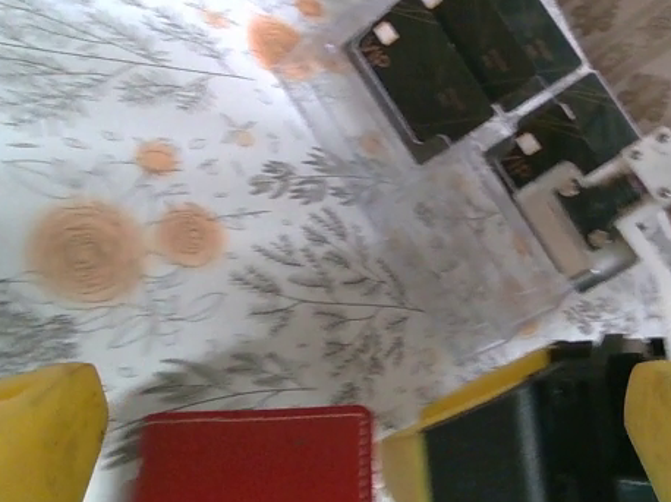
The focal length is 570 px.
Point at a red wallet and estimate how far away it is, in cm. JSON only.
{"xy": [245, 467], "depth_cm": 17.7}
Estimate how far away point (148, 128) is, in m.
0.256
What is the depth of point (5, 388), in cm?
7.6
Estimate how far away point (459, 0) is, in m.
0.330
